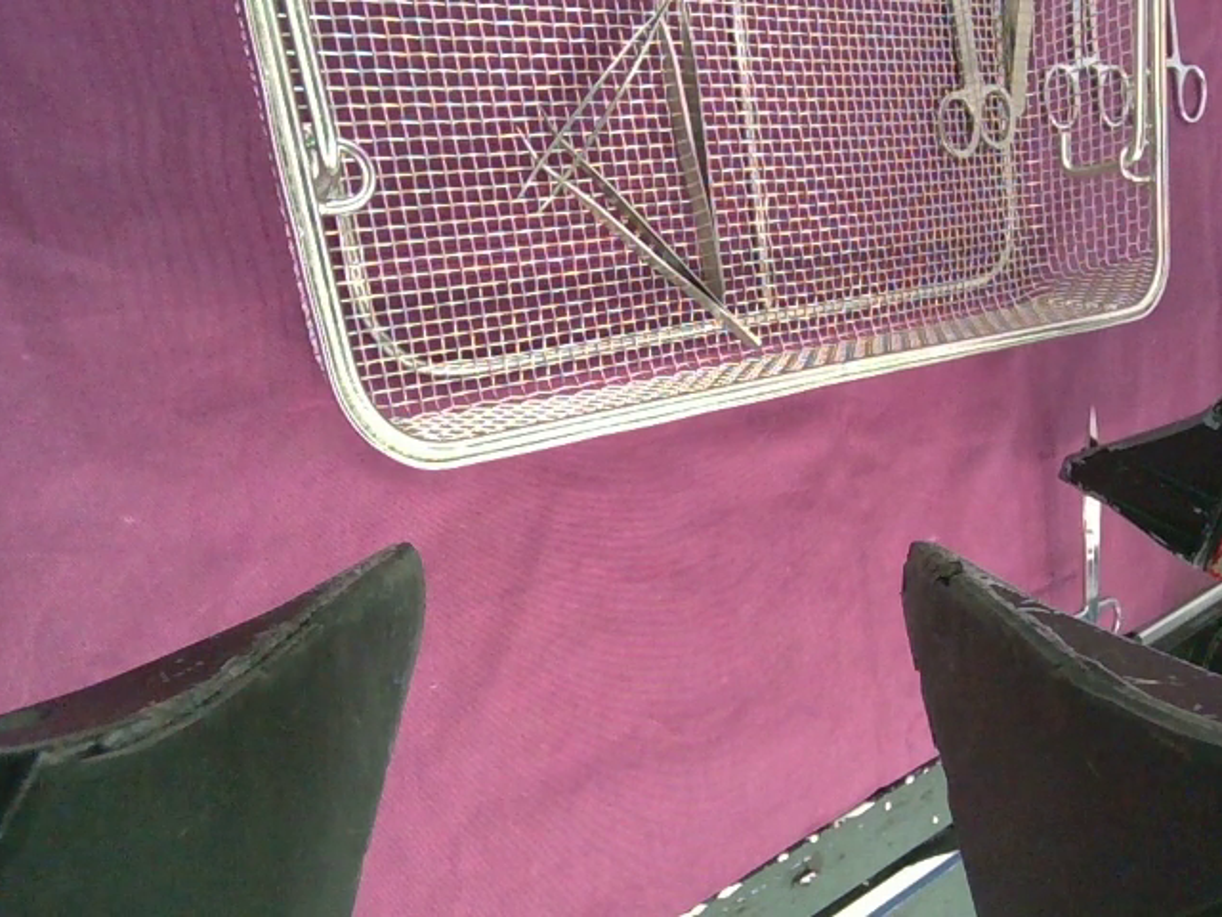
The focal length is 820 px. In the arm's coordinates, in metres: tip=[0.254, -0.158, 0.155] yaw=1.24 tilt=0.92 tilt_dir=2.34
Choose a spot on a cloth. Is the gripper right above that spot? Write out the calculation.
Cloth: pixel (123, 482)
Going straight down, the gripper lands at: (446, 481)
Error right in the picture ≈ -0.091 m
Error up in the picture ≈ 0.006 m
Picture right, in the arm's axes = (cos(yaw), sin(yaw)) = (cos(1.24), sin(1.24)) = (0.325, 0.946)
Picture up, in the arm's axes = (-sin(yaw), cos(yaw)) = (-0.946, 0.325)
Move = error right × picture right + error up × picture up = -0.091 × (0.325, 0.946) + 0.006 × (-0.946, 0.325) = (-0.035, -0.084) m
Target = tip + move = (0.254, -0.158) + (-0.035, -0.084) = (0.219, -0.242) m
Length of the move = √((-0.035)² + (-0.084)²) = 0.091 m
Lined up (within 0.02 m)? 0.091 ≥ 0.02, so no
